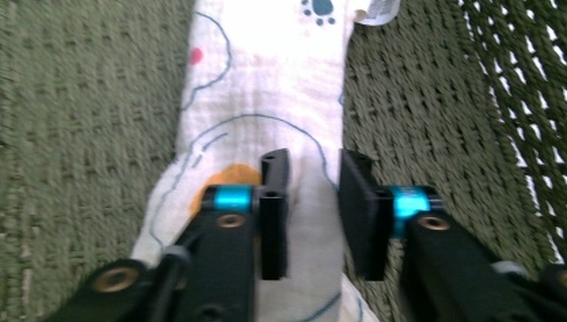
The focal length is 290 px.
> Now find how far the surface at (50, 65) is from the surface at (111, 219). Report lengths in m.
0.087
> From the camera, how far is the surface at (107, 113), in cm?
14.7
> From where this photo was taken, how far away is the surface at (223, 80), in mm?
120
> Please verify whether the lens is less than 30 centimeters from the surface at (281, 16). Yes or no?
yes
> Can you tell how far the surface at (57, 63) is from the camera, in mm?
151
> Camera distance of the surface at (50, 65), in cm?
15.0
